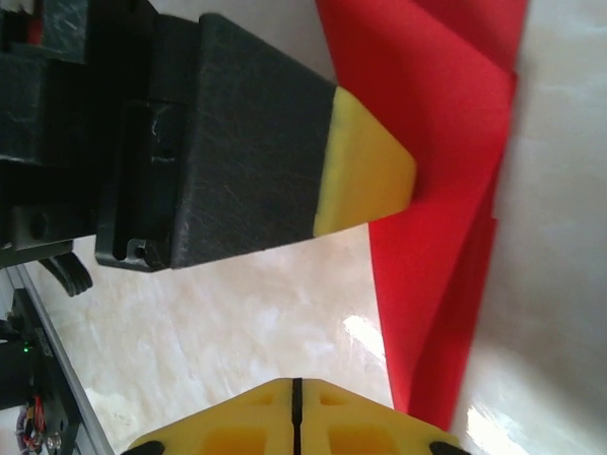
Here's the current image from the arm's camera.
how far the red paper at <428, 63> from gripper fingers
Around 4.1 in, I'd say.
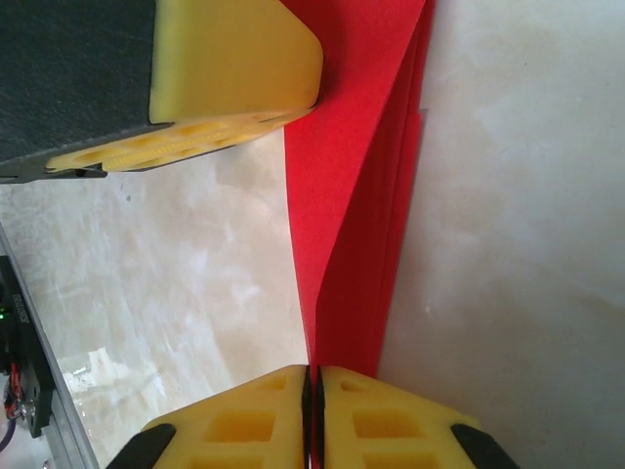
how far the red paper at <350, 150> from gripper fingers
Around 2.2 in, I'd say.
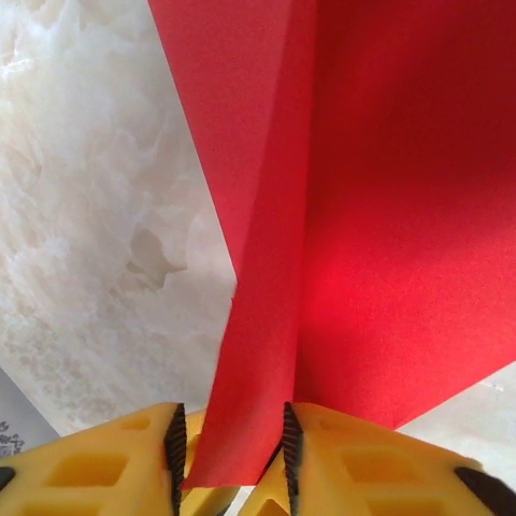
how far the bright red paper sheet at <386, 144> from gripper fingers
Around 2.9 in, I'd say.
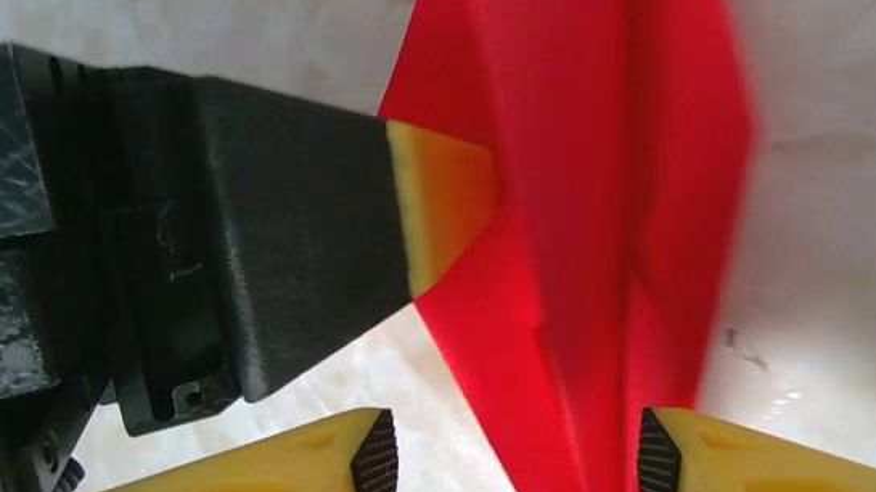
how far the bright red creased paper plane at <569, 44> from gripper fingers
Around 3.6 in, I'd say.
